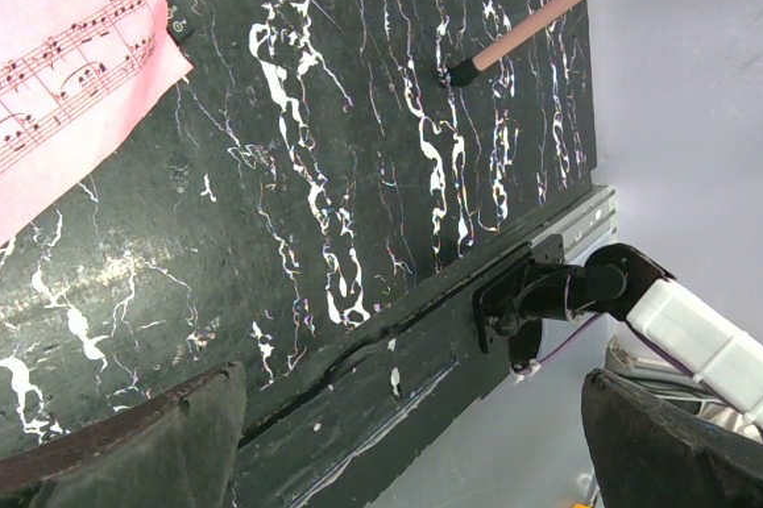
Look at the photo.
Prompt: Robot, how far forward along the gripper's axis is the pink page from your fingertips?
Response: 137 mm.

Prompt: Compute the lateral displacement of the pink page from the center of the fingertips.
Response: Left: 158 mm.

